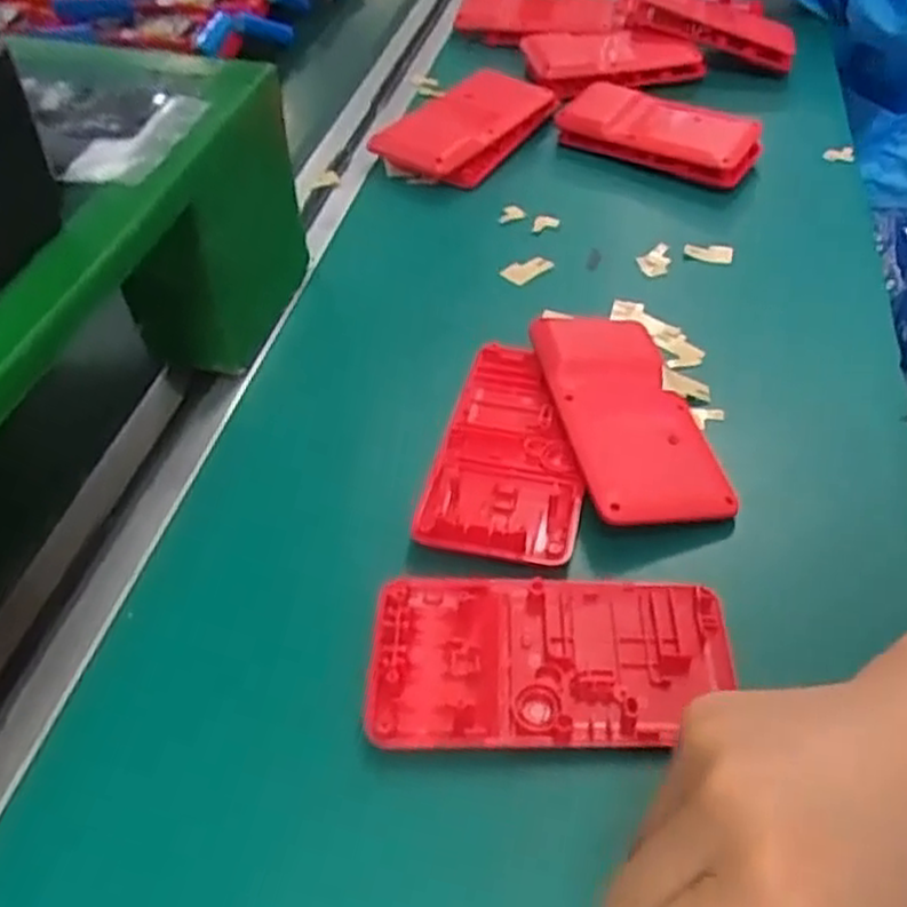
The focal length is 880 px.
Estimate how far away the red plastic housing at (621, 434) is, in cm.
37.9
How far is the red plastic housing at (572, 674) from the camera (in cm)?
30.2
